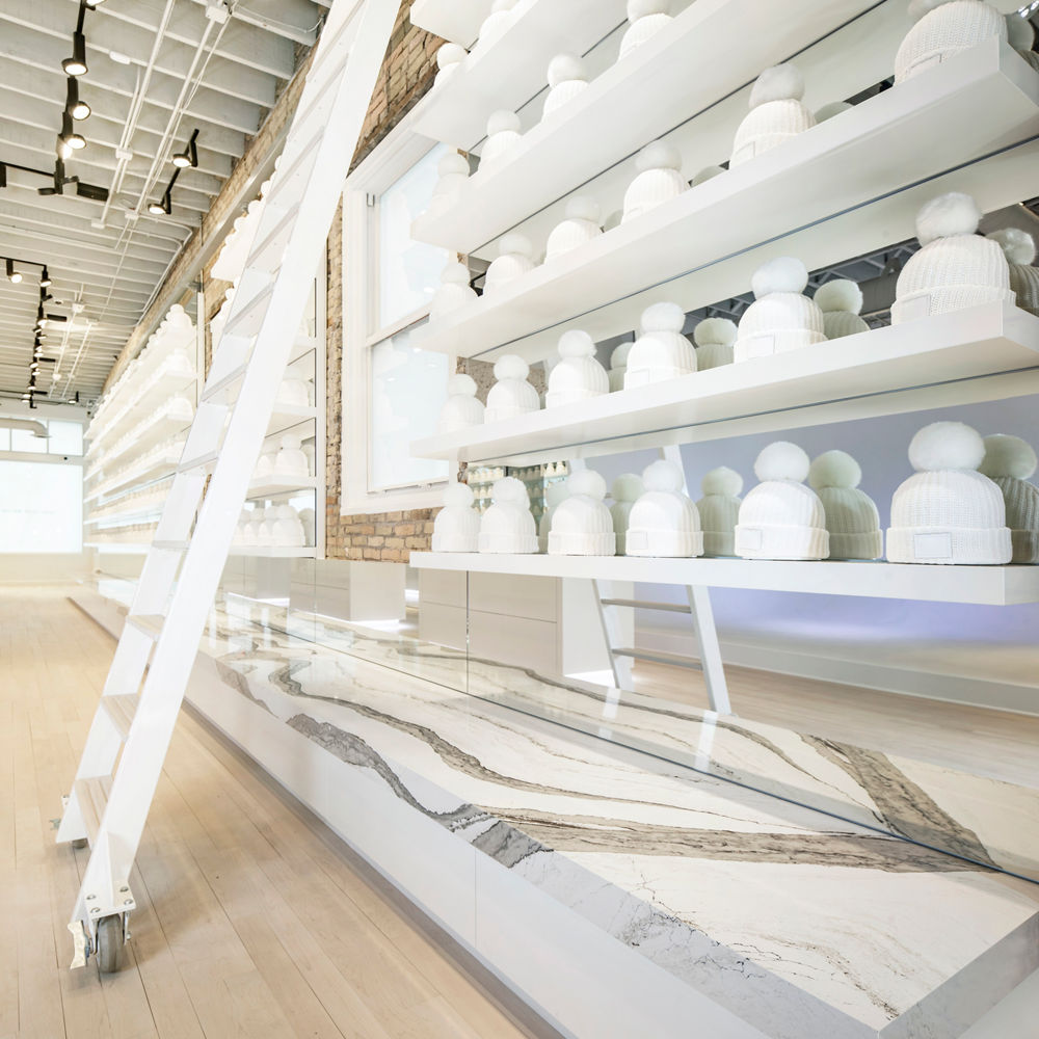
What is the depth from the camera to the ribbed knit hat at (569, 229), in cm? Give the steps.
Opposite edges: (591, 197), (545, 262)
True size across the line of sight: about 19.5 cm
Size in pixels = sqrt((591 - 545)^2 + (262 - 197)^2) = 80 px
Focal length: about 750 px
Distance from the camera = focal length * true size / size in pixels = 750 * 19.5 / 80 = 182.8 cm
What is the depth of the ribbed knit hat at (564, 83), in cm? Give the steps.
Opposite edges: (557, 56), (549, 116)
True size across the line of sight: about 15.0 cm
Size in pixels = sqrt((557 - 549)^2 + (116 - 56)^2) = 61 px
Distance from the camera = focal length * true size / size in pixels = 750 * 15.0 / 61 = 184.4 cm
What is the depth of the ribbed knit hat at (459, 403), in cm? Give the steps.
Opposite edges: (460, 373), (460, 430)
True size across the line of sight: about 16.6 cm
Size in pixels = 430 - 373 = 57 px
Distance from the camera = focal length * true size / size in pixels = 750 * 16.6 / 57 = 218.4 cm
